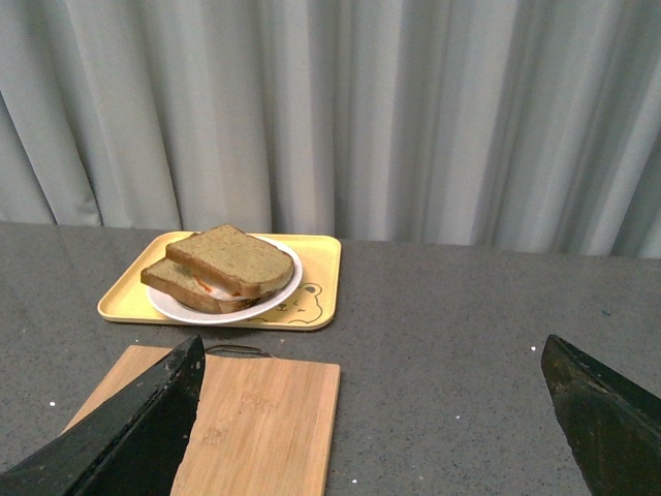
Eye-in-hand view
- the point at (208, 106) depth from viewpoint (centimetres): 61
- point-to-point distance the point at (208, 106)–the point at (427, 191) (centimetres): 38
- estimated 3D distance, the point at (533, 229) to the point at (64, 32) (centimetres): 77
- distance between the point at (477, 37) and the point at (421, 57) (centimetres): 8
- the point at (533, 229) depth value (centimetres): 68
